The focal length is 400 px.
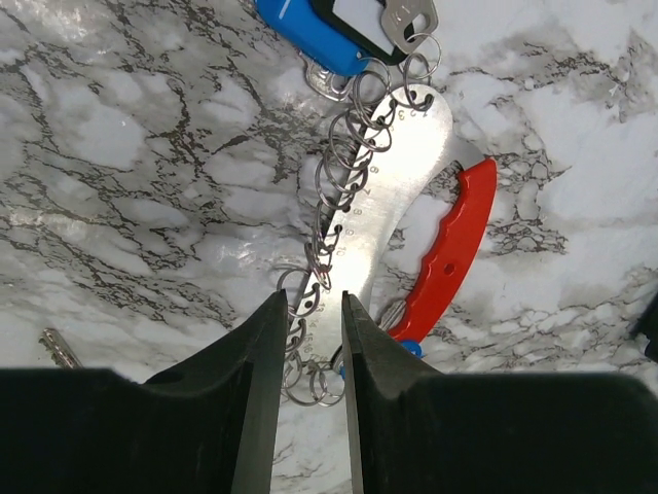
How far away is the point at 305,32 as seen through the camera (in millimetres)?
145

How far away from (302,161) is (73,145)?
0.083 m

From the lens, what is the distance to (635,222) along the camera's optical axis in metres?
0.267

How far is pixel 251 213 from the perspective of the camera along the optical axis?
0.556ft

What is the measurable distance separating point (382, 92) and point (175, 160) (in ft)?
0.291

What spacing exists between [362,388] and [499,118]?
0.565ft

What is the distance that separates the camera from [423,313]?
0.727 ft

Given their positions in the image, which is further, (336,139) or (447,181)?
(447,181)

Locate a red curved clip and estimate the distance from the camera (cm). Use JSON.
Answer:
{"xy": [452, 252], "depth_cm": 21.2}

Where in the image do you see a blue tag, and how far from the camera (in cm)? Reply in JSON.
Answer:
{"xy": [308, 31], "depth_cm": 14.5}

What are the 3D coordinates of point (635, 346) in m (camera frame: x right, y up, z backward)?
(0.256, -0.079, -0.335)

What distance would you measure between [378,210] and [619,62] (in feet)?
0.497

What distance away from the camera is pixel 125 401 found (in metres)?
0.040

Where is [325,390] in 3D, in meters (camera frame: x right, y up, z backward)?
(-0.004, -0.078, -0.226)

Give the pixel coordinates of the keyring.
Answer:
(396, 196)

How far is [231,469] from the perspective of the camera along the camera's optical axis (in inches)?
2.70

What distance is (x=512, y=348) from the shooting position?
27.4cm

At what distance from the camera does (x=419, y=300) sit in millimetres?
217

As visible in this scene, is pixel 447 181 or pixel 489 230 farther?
pixel 489 230
